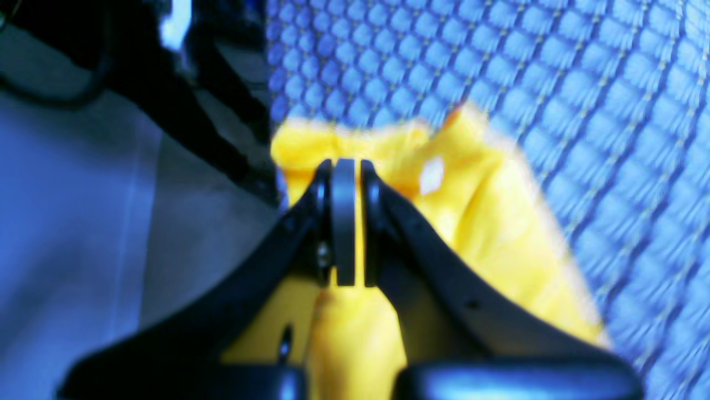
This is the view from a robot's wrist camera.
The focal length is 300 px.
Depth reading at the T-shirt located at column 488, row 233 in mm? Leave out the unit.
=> 187
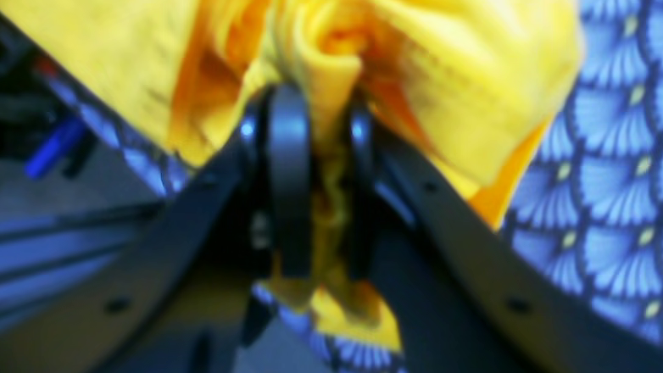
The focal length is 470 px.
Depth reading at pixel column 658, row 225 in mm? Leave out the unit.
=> 188
